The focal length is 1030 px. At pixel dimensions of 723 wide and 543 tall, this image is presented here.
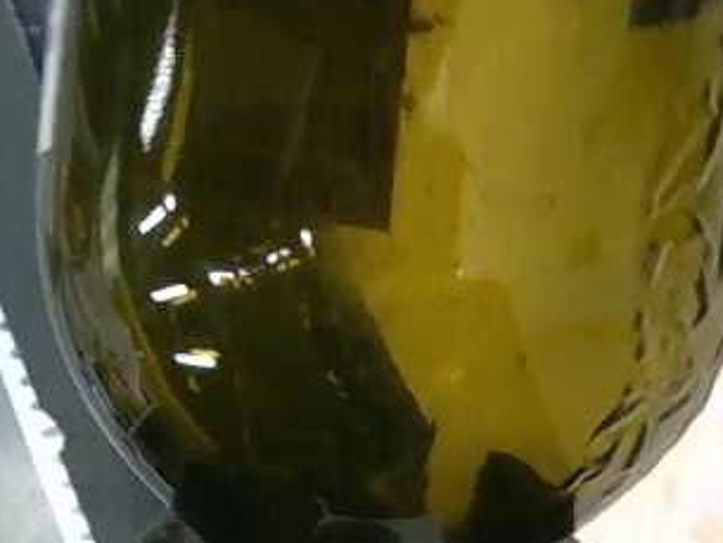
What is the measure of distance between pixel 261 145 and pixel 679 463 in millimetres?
239

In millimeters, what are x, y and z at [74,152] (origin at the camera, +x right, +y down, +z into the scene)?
(-26, -11, 97)

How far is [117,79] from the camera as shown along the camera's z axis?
0.303 ft

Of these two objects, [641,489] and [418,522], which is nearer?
[418,522]

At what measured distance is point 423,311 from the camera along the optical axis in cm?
8.9

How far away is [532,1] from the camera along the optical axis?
3.34 inches

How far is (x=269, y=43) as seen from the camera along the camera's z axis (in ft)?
0.28

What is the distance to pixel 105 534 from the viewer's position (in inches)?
15.09

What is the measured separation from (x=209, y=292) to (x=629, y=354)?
0.04 m

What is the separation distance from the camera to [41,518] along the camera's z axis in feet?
1.30

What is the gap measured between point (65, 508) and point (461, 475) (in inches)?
12.86

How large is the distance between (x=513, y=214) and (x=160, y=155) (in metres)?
0.03

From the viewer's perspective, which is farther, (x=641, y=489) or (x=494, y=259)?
(x=641, y=489)

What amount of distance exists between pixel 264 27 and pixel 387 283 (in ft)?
0.08

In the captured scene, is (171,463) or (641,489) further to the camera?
(641,489)

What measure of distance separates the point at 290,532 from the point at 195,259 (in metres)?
0.03

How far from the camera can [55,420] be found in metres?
0.38

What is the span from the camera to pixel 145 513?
1.228 ft

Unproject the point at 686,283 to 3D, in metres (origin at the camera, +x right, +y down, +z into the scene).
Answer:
(0.031, 0.001, 0.097)

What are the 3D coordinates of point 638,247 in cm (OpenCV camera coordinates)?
(2.5, -0.2, 9.2)

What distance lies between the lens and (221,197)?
3.52 inches
